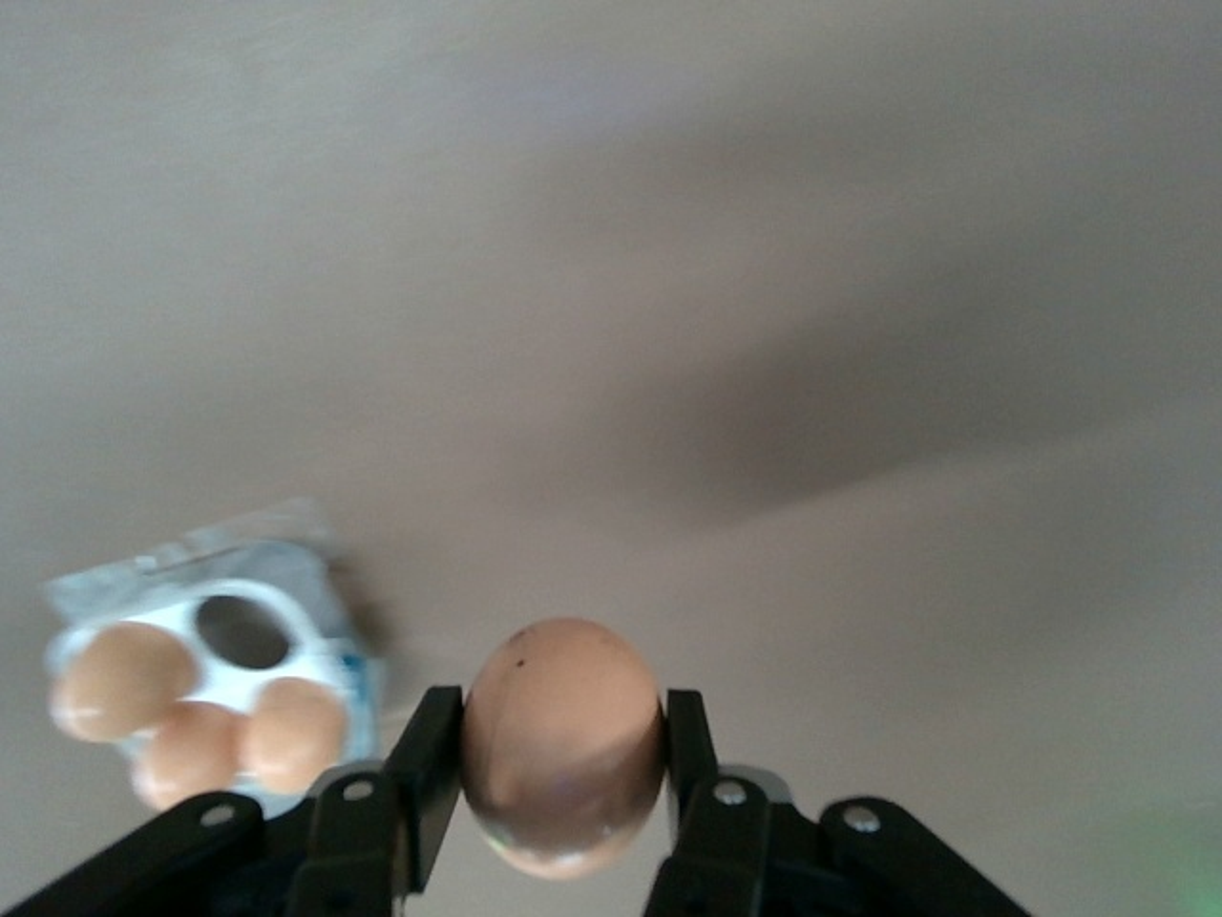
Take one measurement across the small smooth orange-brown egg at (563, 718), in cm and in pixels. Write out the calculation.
Real span ≈ 4.8 cm
Edges: (563, 619), (563, 879)
Span in the image = 879 − 619 = 260 px
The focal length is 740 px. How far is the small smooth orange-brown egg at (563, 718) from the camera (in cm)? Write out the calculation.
Distance from the camera = focal length × real span / span in the image = 740 × 4.8 / 260 = 13.7 cm
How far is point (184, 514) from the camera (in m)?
0.300
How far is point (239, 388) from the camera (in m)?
0.275
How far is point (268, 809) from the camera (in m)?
0.295
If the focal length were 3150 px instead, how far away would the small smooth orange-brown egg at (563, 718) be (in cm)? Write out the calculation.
Distance from the camera = focal length × real span / span in the image = 3150 × 4.8 / 260 = 58.2 cm
